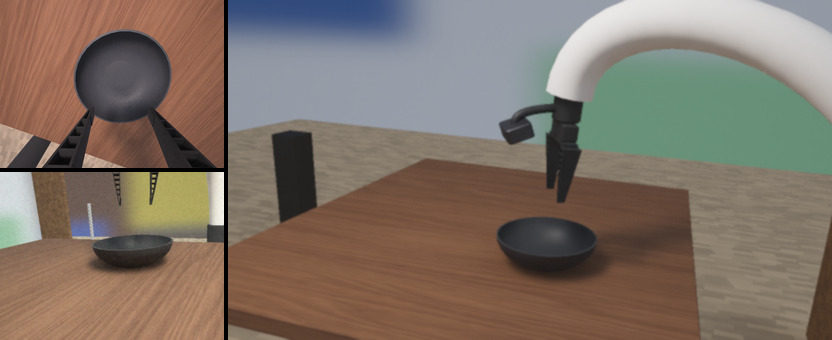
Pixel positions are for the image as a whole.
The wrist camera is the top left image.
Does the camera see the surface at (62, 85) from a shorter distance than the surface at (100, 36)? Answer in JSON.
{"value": false}
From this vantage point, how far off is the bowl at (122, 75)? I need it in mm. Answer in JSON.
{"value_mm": 228}
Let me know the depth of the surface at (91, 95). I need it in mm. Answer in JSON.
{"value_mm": 220}
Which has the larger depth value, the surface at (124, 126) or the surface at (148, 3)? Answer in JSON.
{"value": "surface at (124, 126)"}
